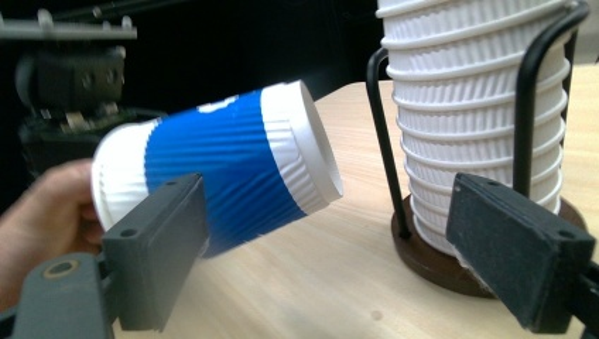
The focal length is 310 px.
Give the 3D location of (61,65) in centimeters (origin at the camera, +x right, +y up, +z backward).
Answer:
(-13.0, 5.7, -16.7)

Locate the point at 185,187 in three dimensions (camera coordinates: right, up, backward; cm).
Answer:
(-3.1, -0.5, -8.4)

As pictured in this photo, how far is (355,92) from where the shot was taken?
0.63 metres

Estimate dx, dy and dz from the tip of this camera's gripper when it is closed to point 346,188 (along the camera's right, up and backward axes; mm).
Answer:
(39, -13, -193)

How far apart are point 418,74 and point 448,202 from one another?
7.0 centimetres

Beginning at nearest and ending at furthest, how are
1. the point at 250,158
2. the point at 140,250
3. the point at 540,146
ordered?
1. the point at 140,250
2. the point at 250,158
3. the point at 540,146

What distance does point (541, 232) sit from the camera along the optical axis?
2.53 inches

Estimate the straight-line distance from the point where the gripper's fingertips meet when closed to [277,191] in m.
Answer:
0.02

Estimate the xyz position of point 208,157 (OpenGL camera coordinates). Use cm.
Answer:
(-3.5, 0.4, -11.9)

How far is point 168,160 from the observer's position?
0.12m

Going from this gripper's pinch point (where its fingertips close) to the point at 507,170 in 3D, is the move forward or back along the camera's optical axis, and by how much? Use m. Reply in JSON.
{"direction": "forward", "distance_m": 0.029}

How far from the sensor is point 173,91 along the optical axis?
1174 mm

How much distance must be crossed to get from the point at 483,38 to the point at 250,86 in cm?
131.9

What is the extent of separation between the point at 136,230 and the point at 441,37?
0.422 feet

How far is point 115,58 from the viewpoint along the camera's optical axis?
20.3 cm

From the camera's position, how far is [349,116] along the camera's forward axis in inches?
19.68

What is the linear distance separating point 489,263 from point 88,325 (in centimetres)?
8.8

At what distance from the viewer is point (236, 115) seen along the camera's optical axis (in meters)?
0.12

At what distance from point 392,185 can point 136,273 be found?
0.16 meters

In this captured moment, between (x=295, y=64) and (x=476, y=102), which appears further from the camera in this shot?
(x=295, y=64)

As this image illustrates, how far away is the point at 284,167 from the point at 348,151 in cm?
27.5

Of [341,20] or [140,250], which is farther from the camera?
[341,20]

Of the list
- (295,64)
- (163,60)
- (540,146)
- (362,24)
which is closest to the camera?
(540,146)

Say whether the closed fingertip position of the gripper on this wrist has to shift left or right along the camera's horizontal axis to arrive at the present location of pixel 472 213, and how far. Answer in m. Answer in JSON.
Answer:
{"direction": "right", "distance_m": 0.040}

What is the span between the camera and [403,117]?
0.17 metres

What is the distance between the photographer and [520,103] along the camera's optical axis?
118 mm

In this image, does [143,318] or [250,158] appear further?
[250,158]
